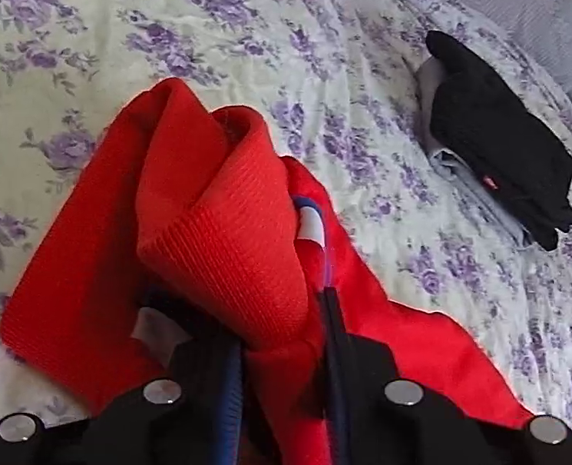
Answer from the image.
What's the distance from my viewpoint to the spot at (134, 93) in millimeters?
213 millimeters

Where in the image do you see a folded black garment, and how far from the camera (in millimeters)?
(500, 150), 489 millimeters

